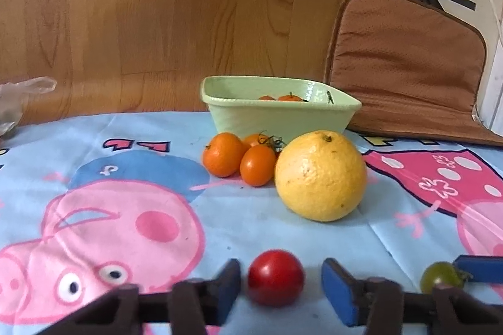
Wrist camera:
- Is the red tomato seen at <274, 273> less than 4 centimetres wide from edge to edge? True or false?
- True.
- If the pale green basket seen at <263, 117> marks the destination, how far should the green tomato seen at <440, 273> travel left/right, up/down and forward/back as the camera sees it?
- Left: 10.8 centimetres, up: 11.7 centimetres, forward: 13.4 centimetres.
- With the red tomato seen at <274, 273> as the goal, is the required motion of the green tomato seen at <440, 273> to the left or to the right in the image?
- Left.
